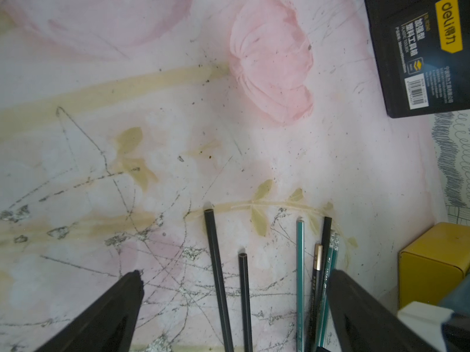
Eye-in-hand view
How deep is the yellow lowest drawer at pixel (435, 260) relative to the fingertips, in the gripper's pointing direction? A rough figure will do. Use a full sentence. The axial distance from the jaws to the yellow lowest drawer at pixel (435, 260) is 14 cm.
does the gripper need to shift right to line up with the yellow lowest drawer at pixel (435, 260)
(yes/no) Yes
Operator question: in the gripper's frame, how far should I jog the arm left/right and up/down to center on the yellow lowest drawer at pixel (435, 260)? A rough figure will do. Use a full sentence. In the gripper's own frame, pointing the fingers straight at the yellow lowest drawer at pixel (435, 260) calls for a shift of 30 cm to the right and 16 cm down.
